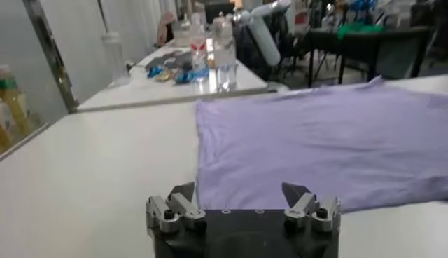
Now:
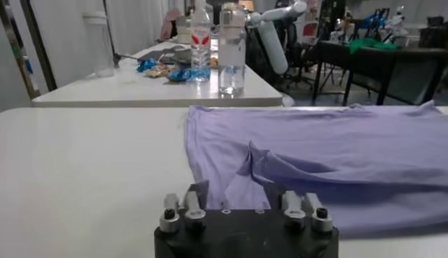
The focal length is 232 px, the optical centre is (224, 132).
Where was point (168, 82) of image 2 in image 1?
[175, 84]
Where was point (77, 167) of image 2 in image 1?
[130, 144]
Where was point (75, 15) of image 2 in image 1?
[79, 31]
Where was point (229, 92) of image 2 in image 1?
[226, 86]
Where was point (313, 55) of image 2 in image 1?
[305, 43]
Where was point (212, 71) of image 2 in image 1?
[210, 71]
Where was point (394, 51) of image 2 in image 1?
[377, 34]
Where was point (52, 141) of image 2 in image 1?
[106, 132]
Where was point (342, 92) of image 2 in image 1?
[336, 77]
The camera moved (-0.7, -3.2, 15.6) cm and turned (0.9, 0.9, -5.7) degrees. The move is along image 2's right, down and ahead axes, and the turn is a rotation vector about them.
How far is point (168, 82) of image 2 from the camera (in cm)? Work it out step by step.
Match in image 1: (175, 84)
Lens distortion: small
With the camera's turn undone = (175, 84) rotated by (-0.9, -0.9, 5.7) degrees = (176, 83)
Parallax in x = 176 - 168 = 8 px, too small to triangulate
Estimated depth ≈ 69.7 cm
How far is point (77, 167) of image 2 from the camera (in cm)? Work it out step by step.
Match in image 1: (130, 144)
Lens distortion: small
With the camera's turn undone = (130, 144) rotated by (-0.9, -0.9, 5.7) degrees = (125, 138)
Parallax in x = 125 - 77 = 48 px
Pixels from centre = 125 - 224 = -99 px
Depth = (focal length · move right - pixels from centre · move ahead) / parallax = (232 · (-0.7) - (-99) · 15.6) / 48 = (-162.4 - (-1544.4)) / 48 = 1382 / 48 = 28.8 cm
